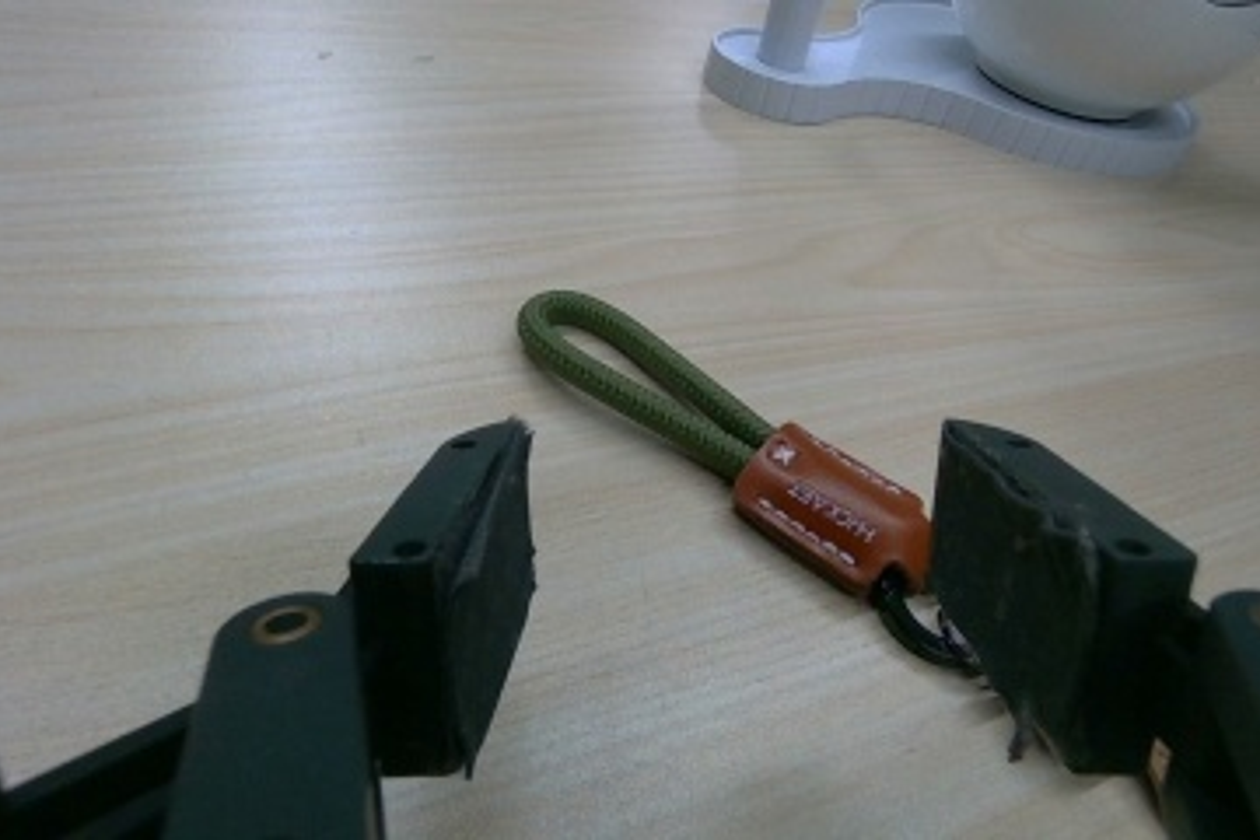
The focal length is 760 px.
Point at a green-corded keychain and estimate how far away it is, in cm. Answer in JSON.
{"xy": [848, 523], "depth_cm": 14.1}
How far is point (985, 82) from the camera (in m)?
0.332
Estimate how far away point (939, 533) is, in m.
0.100
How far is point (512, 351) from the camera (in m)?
0.173
